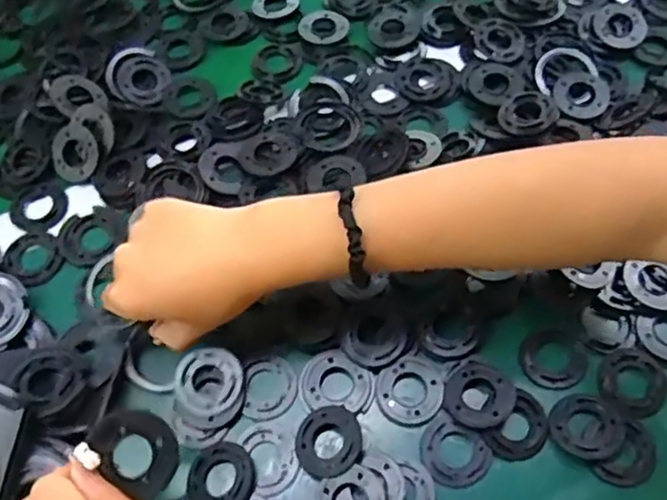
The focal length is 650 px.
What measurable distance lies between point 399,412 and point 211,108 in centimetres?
28.9

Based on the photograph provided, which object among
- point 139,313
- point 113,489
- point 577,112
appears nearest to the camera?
point 113,489

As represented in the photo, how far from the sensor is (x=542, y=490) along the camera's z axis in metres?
0.401

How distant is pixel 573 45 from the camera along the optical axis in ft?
1.818

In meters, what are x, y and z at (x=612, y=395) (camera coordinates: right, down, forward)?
(0.182, 0.095, 0.419)

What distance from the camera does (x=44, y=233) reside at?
0.501 meters

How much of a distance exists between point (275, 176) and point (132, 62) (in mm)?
175

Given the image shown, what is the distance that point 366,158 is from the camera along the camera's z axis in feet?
1.658

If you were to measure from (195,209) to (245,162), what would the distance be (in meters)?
0.122

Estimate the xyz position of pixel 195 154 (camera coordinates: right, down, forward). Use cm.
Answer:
(-11.0, -7.6, 52.2)

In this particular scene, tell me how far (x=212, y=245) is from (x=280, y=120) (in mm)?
191

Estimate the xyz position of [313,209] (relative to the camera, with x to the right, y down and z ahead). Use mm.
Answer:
(-11, -23, 369)

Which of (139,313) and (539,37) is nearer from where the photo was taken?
(139,313)

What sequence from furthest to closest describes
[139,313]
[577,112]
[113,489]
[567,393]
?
[577,112] → [567,393] → [139,313] → [113,489]

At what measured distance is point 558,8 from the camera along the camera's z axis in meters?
0.566

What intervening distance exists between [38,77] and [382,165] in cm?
30.3

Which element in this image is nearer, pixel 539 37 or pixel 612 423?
pixel 612 423

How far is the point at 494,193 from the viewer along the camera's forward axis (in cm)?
33.8

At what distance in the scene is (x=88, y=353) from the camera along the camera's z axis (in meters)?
0.450

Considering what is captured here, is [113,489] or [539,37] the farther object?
[539,37]

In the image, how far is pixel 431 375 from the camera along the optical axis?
0.435 meters

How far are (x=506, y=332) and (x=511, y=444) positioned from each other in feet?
0.262

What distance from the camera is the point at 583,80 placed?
52.7cm
